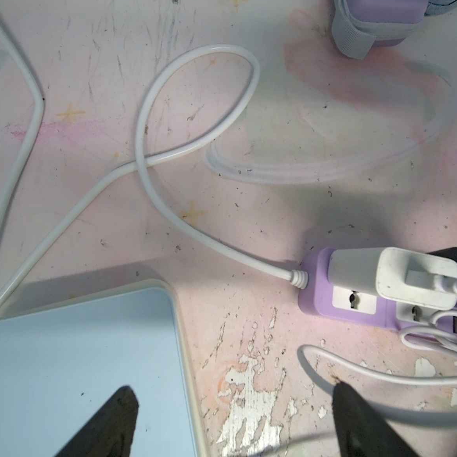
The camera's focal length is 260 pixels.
(1) To point the jaws dead-on at the white plug block at pixel <384, 280>, how much should they move horizontally and vertically in the end effector's frame?
A. right 3.1 inches, up 0.4 inches
B. left 3.1 inches, up 0.4 inches
Solution: A
(2) Suppose you drive the end effector forward by 0.8 inches. Would you still come up short of the white plug block at pixel <384, 280>?
A. Yes
B. No
Solution: A
